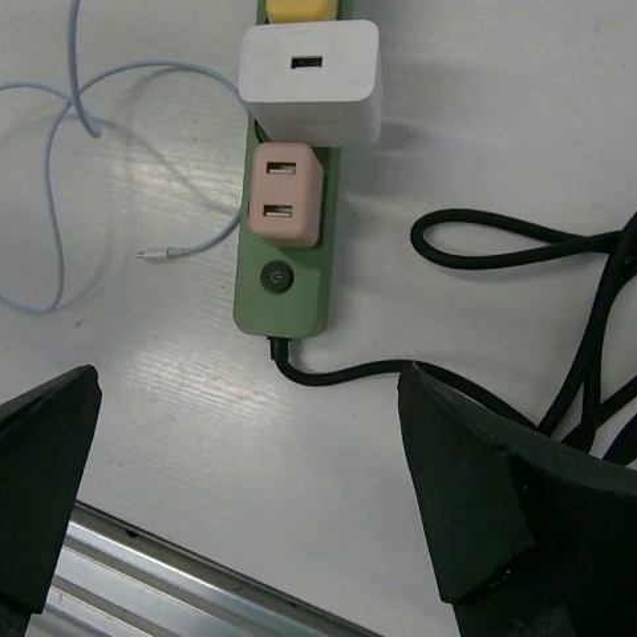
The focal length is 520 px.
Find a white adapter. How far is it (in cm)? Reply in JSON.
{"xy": [311, 78], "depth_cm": 20.0}
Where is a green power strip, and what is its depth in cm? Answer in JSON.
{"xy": [293, 315], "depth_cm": 26.6}
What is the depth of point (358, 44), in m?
0.196
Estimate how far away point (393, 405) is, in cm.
28.1
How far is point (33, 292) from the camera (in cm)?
34.2
